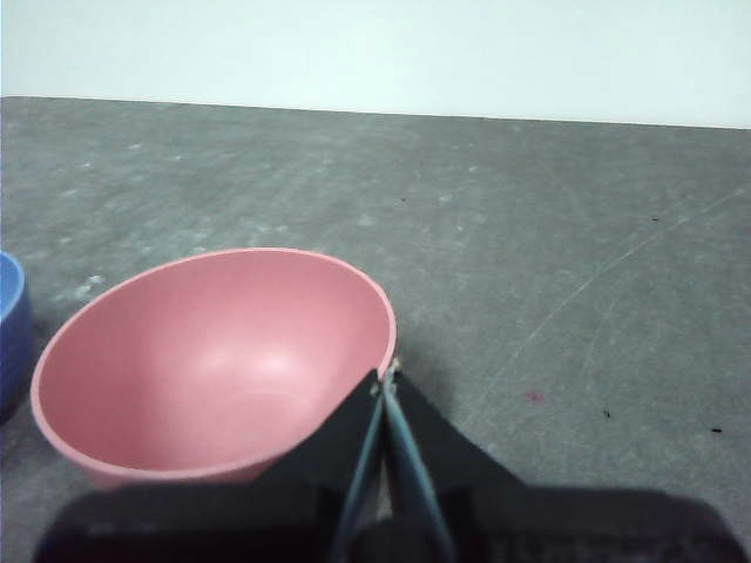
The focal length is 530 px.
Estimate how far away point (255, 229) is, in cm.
46.4
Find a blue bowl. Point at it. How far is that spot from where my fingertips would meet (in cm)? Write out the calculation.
Where the fingertips would meet: at (384, 382), depth ≈ 13.4 cm
Blue bowl: at (17, 334), depth ≈ 26.1 cm
Ahead = object depth - fingertip depth = 26.1 - 13.4 = 12.7 cm
Right of the fingertips ≈ -18.1 cm
Down from the fingertips ≈ 0.1 cm
Total distance = sqrt(ahead^2 + right^2 + down^2) = sqrt(12.7^2 + (-18.1)^2 + 0.1^2) = 22.1 cm
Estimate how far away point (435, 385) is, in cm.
29.8
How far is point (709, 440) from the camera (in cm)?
26.2
